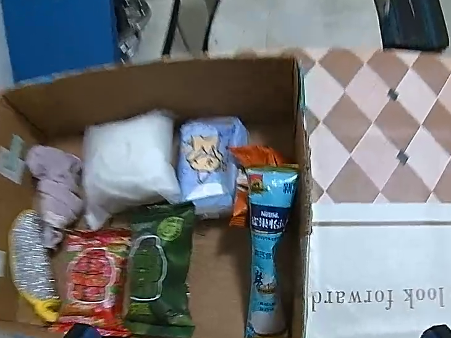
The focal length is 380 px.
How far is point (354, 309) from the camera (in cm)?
37.2
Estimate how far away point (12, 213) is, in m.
0.394
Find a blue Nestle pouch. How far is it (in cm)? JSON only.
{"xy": [270, 185], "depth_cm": 31.0}
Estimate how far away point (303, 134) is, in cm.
30.6
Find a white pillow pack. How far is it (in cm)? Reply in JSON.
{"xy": [130, 170], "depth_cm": 36.4}
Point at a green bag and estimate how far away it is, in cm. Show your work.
Position in the image: (160, 251)
Edge pixels: (128, 271), (188, 271)
Span in the image = 188 - 128 = 60 px
True span ≈ 5.8 cm
Depth = focal length * true span / span in the image = 380 * 5.8 / 60 = 36.7 cm
